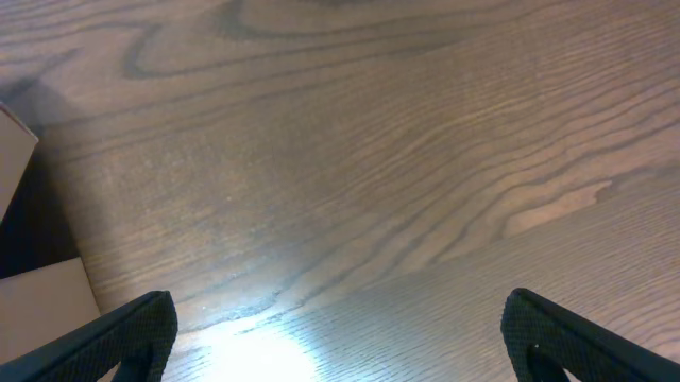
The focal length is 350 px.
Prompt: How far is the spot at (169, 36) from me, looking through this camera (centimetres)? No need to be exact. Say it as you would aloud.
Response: Thirty centimetres.

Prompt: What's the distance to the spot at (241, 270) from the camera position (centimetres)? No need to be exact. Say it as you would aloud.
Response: Thirty-one centimetres.

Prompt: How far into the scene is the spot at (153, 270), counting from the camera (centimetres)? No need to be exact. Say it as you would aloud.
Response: Thirty-one centimetres.

